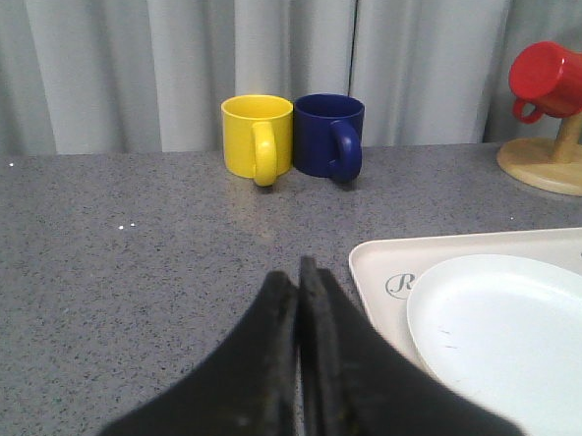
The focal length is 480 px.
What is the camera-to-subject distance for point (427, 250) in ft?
1.545

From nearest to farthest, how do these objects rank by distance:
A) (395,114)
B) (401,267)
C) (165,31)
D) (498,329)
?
(498,329) < (401,267) < (165,31) < (395,114)

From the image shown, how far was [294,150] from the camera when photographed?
0.616 metres

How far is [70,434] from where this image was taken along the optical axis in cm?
31.0

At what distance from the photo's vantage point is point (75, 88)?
60.7 centimetres

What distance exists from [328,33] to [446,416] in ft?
1.936

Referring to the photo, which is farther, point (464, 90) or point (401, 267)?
point (464, 90)

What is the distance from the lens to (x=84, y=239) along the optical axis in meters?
0.485

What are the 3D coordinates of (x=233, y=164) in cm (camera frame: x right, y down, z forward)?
(-7.2, -6.7, 60.4)

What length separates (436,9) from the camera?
597 millimetres

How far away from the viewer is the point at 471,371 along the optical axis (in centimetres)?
35.1

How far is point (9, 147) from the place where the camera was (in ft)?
2.212

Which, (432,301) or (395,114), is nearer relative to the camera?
(432,301)

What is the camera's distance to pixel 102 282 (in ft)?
1.411

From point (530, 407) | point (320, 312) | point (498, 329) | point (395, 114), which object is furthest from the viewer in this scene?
point (395, 114)

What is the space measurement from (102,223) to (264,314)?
17.95 inches

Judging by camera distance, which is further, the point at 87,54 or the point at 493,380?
the point at 87,54

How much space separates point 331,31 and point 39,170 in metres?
0.404

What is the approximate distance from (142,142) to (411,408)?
0.675 meters

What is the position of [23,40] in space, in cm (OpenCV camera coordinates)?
(-33.3, -22.1, 59.7)

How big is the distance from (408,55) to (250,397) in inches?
24.87

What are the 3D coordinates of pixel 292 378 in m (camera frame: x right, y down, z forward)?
(0.000, 0.029, 0.089)

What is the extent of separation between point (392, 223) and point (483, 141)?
0.292m
